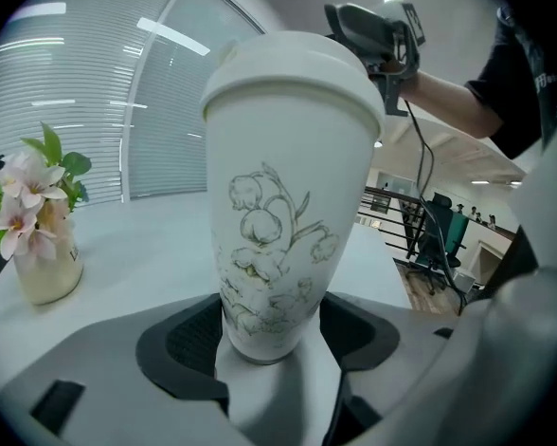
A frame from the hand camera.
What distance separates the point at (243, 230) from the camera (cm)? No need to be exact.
5 cm

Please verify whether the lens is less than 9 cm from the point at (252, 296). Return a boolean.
true

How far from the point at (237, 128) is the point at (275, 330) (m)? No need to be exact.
0.10 m

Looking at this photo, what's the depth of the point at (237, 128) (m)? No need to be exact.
0.04 m

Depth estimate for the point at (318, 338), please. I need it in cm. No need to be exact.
12 cm

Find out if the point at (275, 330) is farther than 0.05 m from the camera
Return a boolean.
true

